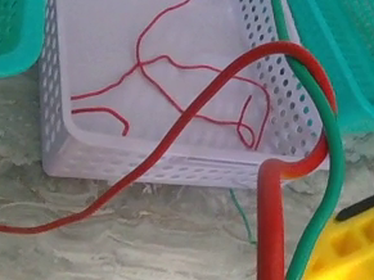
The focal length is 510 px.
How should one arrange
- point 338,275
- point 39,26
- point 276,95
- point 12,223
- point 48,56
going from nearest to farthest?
1. point 338,275
2. point 39,26
3. point 12,223
4. point 48,56
5. point 276,95

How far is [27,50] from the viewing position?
32.2 cm

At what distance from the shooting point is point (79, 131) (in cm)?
34.1

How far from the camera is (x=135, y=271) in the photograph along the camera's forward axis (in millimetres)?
401

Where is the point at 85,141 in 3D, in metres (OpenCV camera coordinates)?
(-0.064, 0.001, 0.339)

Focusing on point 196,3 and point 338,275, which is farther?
point 196,3

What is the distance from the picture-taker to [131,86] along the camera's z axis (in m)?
0.49

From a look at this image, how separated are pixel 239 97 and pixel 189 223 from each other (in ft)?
0.57

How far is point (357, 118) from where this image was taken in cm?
52.0

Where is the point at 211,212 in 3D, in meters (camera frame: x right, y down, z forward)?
(0.023, 0.067, 0.465)

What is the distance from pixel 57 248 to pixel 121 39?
22.3 centimetres

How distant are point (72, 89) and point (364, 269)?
1.089 feet

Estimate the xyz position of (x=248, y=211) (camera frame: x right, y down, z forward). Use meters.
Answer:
(0.060, 0.069, 0.487)

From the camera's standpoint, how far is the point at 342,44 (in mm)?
735

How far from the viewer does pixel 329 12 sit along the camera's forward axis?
2.484 feet

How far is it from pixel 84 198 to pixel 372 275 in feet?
0.90

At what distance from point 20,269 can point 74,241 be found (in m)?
0.04

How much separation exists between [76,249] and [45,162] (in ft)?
0.23

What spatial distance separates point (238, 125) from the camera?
529 millimetres

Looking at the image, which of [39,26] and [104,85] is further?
[104,85]

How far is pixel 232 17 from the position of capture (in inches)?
24.44

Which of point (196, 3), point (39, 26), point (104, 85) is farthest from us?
point (196, 3)

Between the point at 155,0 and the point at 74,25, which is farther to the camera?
the point at 155,0
